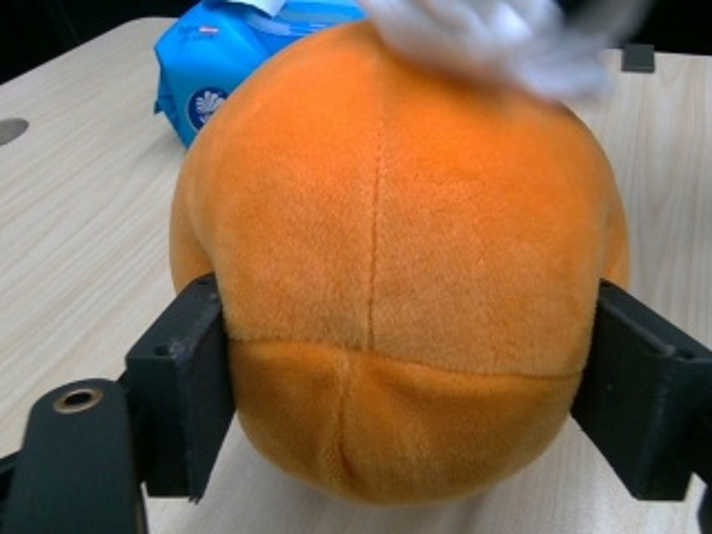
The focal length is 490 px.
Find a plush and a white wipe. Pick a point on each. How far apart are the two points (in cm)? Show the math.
Plush: pixel (397, 214), depth ≈ 6.8 cm
White wipe: pixel (501, 41), depth ≈ 7.1 cm
Gap across the image ≈ 3.0 cm
Depth gap = 7.1 − 6.8 = 0.3 cm
Total distance = √(gap across the image² + depth gap²) = √(3.0² + 0.3²) = 3.0 cm
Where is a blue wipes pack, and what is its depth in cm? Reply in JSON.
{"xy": [228, 34], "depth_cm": 27.4}
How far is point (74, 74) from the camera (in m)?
0.439
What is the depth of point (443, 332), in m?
0.069
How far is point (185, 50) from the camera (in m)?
0.275
